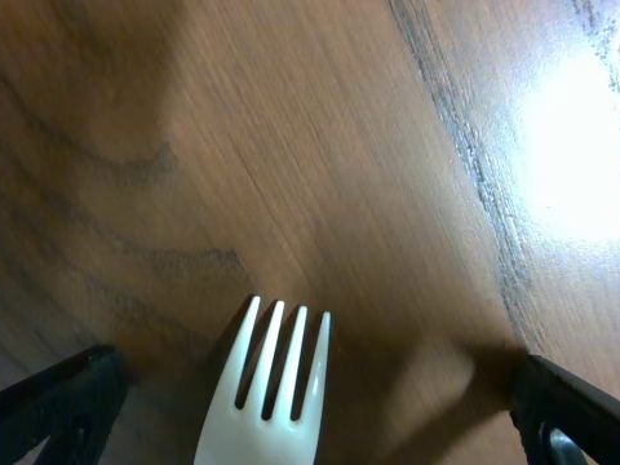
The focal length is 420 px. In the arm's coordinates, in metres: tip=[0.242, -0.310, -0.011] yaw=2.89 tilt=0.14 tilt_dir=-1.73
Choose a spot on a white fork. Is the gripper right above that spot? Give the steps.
White fork: at (248, 439)
Spot straight below the gripper: (314, 384)
Gap right in the image ≈ -0.015 m
Gap up in the image ≈ -0.011 m
Image right, in the arm's axes = (cos(yaw), sin(yaw)) = (cos(2.89), sin(2.89)) = (-0.969, 0.249)
Image up, in the arm's axes = (-sin(yaw), cos(yaw)) = (-0.249, -0.969)
Move = gap right × image right + gap up × image up = -0.015 × (-0.969, 0.249) + (-0.011) × (-0.249, -0.969) = (0.017, 0.007) m
New position = tip + move = (0.242, -0.310) + (0.017, 0.007) = (0.259, -0.303) m
Distance to move = √(0.017² + 0.007²) = 0.018 m
Lined up (within 0.02 m)? 0.018 < 0.02, so yes
